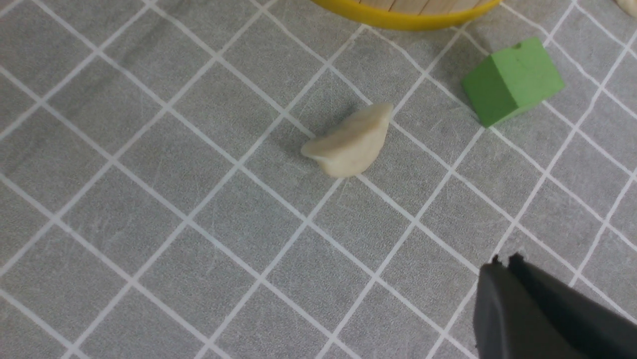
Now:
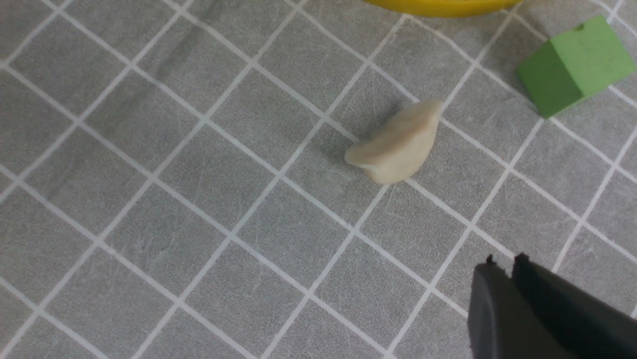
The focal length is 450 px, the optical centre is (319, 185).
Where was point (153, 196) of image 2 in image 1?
[112, 178]
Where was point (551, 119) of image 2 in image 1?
[491, 129]
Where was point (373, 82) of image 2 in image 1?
[332, 83]
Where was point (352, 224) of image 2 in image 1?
[305, 215]
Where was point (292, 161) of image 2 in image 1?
[251, 152]
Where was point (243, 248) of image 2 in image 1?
[199, 232]
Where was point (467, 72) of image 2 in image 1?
[417, 81]
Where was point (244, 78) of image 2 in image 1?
[208, 70]
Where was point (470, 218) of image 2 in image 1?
[414, 214]
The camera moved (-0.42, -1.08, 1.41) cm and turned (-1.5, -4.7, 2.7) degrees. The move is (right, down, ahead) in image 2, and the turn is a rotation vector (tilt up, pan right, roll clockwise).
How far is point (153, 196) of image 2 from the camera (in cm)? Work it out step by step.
Same point in image 1: (112, 178)
Lens distortion: small
With the camera's turn undone = (112, 178) rotated by (1.5, 4.7, -2.7) degrees = (155, 175)
Disparity in y = 175 − 196 = -21 px
Pixels from centre = 175 − 185 = -10 px
Depth = (focal length × move down − pixels from centre × move ahead) ÷ disparity = (450 × (-1.08) − (-10) × 1.41) ÷ (-21) = (-486 − (-14.1)) ÷ (-21) = -471.9 ÷ (-21) = 22.5 cm
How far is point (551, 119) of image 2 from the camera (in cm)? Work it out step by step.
Same point in image 1: (491, 129)
Lens distortion: small
With the camera's turn undone = (491, 129) rotated by (1.5, 4.7, -2.7) degrees = (532, 106)
Disparity in x = 532 − 551 = -19 px
Pixels from centre = 532 − 319 = 213 px
Depth = (focal length × move right − pixels from centre × move ahead) ÷ disparity = (450 × (-0.42) − 213 × 1.41) ÷ (-19) = (-189 − 300.33) ÷ (-19) = -489.33 ÷ (-19) = 25.8 cm
